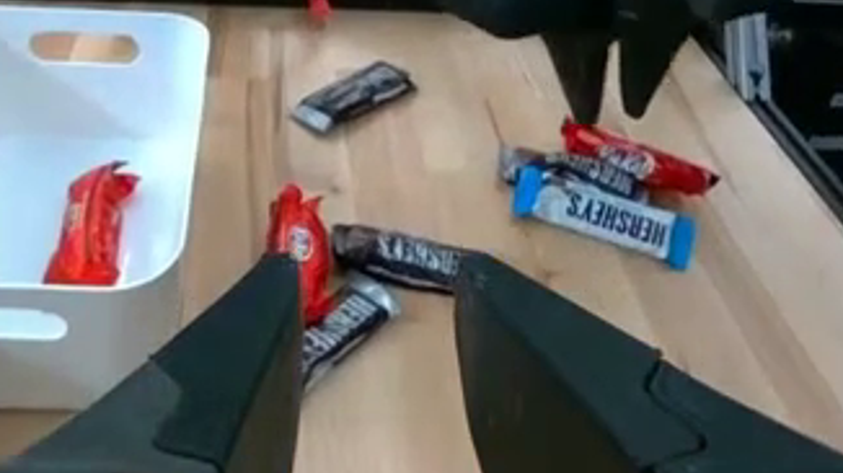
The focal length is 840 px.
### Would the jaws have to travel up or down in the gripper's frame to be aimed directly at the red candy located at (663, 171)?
down

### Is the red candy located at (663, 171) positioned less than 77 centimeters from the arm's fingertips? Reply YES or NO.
YES

